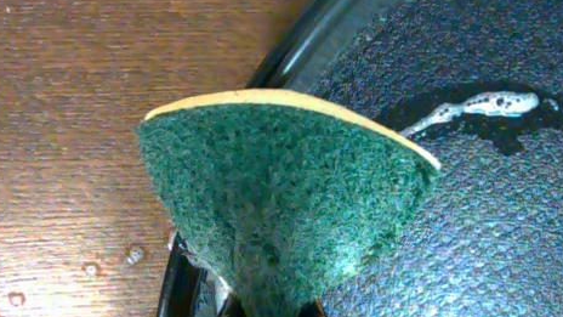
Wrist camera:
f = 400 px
Do you think the spot at (460, 238) or the spot at (394, 221) is closer to the camera?
The spot at (394, 221).
Please report the distance between the lens and the spot at (161, 157).
7.6 cm.
How far away from the viewer does the green sponge at (282, 198) sit?
7.1 cm.
Length of the straight line joining the spot at (231, 72) and the green sponge at (282, 198)?
6.1 cm.
Less than 20 cm between the lens and the spot at (91, 262)?
Yes.
Camera-to-spot at (450, 3) range?
11.6 cm.
The spot at (231, 72) — depth?
12.0 cm.
